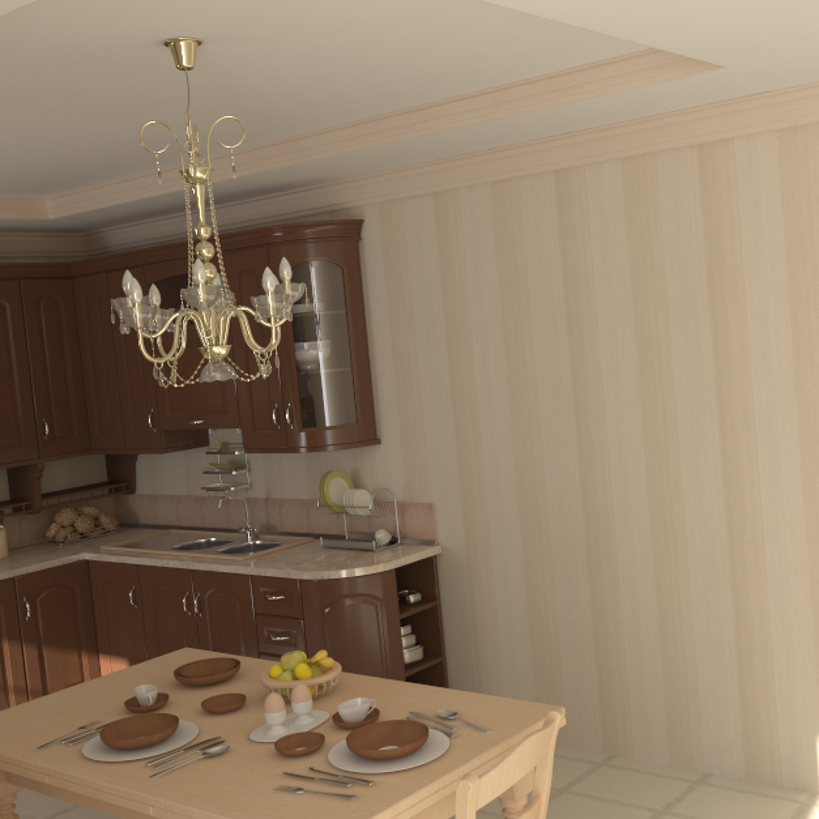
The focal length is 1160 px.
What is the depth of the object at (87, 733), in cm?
320.0
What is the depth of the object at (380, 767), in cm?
283.9
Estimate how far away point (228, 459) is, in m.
5.84
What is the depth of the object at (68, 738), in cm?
318.4
